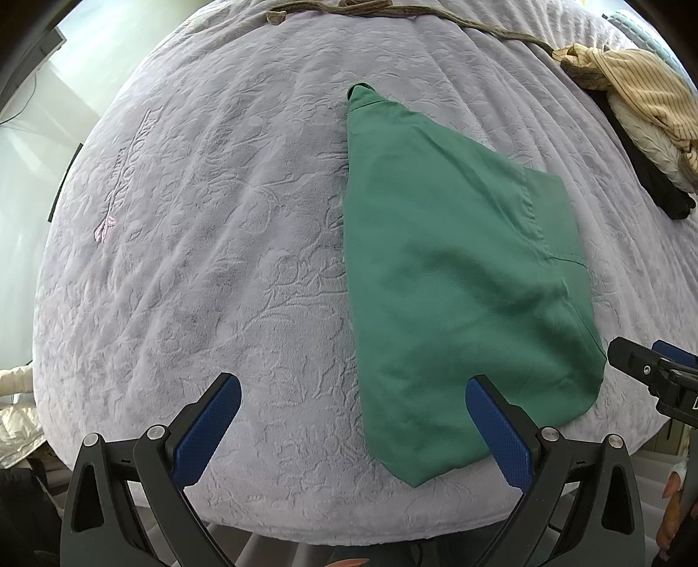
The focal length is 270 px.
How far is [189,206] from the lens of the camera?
0.245m

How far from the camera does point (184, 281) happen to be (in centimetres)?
22.4

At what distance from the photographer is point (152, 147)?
0.265 meters

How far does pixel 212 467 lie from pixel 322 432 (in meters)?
0.109

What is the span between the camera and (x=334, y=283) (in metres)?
0.215

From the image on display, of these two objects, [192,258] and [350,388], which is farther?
[192,258]

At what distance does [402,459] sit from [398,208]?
17.8 centimetres

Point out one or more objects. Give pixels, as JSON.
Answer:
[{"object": "heaped cloth", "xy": [646, 100]}]

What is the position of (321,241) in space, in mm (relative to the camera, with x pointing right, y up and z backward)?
(-24, 46, -222)

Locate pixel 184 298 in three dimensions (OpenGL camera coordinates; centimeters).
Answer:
(-15.6, -0.1, -21.9)

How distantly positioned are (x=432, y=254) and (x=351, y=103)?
0.195 metres

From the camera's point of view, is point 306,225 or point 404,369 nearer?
point 404,369

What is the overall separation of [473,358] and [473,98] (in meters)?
0.359

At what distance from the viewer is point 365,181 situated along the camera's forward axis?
0.651 ft

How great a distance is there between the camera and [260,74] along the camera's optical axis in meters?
0.282

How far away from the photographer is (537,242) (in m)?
0.193

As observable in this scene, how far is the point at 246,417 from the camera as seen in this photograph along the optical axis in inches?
7.50

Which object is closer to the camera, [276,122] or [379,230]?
[379,230]
